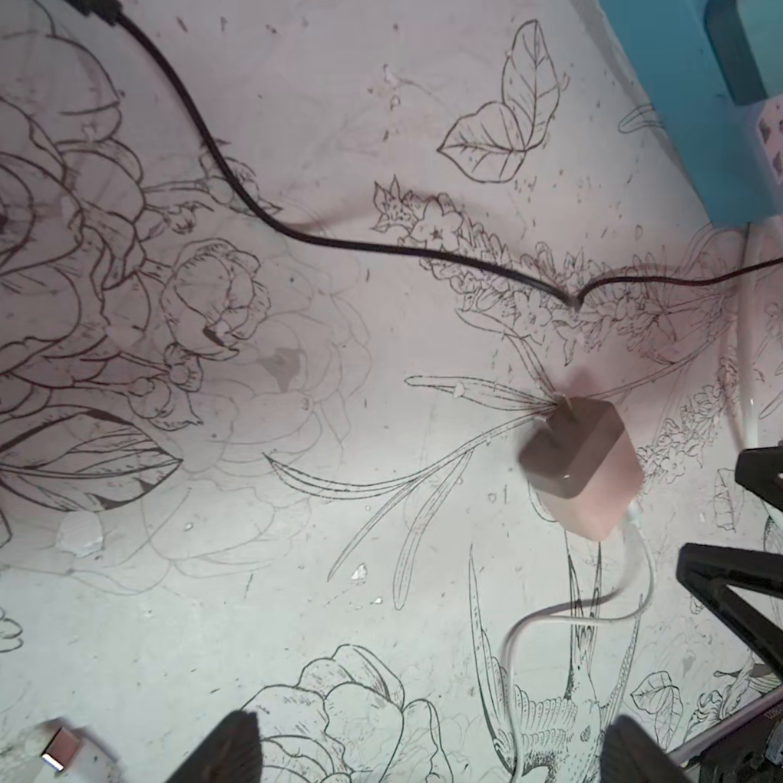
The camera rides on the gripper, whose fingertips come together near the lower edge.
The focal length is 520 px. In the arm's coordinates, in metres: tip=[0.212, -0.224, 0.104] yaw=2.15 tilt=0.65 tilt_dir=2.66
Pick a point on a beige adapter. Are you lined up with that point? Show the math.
Beige adapter: pixel (578, 458)
Going straight down, the gripper lands at: (277, 571)
Offset right in the picture ≈ 0.113 m
Offset up in the picture ≈ 0.029 m
Picture right, in the arm's axes = (cos(yaw), sin(yaw)) = (cos(2.15), sin(2.15)) = (-0.547, 0.837)
Picture up, in the arm's axes = (-sin(yaw), cos(yaw)) = (-0.837, -0.547)
Move = offset right * picture right + offset up * picture up = 0.113 * (-0.547, 0.837) + 0.029 * (-0.837, -0.547) = (-0.086, 0.079) m
Target = tip + move = (0.212, -0.224) + (-0.086, 0.079) = (0.126, -0.145) m
Length of the move = sqrt((-0.086)^2 + 0.079^2) = 0.117 m
Lined up (within 0.02 m)? 0.117 >= 0.02, so no
